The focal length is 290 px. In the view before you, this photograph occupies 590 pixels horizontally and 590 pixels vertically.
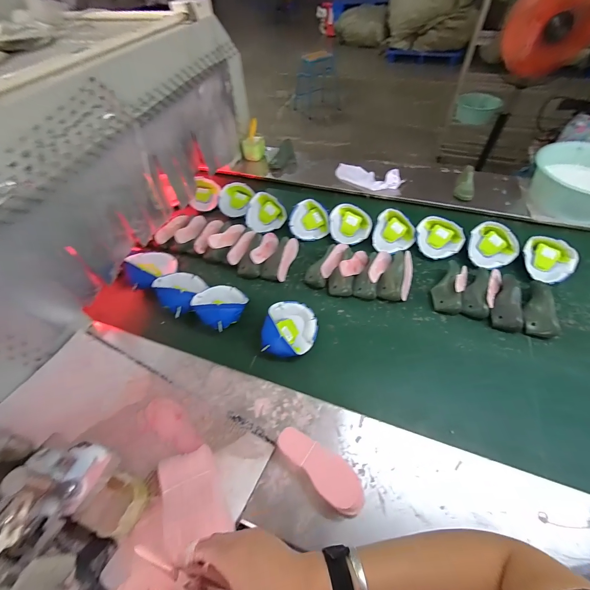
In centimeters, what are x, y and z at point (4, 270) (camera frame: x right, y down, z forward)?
(-57.3, -4.9, 57.0)

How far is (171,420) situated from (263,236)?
570 millimetres

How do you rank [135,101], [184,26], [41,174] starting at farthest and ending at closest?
[184,26] > [135,101] > [41,174]

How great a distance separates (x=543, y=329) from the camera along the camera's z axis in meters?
0.713

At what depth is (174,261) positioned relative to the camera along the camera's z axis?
92.9 centimetres

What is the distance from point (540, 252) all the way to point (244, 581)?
1.031 metres

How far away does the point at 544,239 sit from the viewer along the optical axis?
83.2 centimetres

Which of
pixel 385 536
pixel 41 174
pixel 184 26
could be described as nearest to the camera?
pixel 385 536

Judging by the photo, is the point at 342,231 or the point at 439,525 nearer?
the point at 439,525

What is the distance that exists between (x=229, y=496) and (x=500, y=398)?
1.957 feet

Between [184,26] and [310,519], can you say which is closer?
[310,519]

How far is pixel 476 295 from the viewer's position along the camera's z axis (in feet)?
2.542

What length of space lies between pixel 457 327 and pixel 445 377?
13.8 centimetres

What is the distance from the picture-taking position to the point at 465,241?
86.6 centimetres

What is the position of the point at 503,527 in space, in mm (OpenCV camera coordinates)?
(348, 389, 482)

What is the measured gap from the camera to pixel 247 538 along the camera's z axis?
328mm

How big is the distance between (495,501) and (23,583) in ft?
2.261

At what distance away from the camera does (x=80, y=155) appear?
0.644m

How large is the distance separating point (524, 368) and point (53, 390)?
41.84 inches

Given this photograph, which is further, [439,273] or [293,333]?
[439,273]

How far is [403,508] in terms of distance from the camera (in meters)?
0.501

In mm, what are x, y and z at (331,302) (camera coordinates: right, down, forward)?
(101, 21, 811)

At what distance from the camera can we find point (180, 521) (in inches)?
17.58
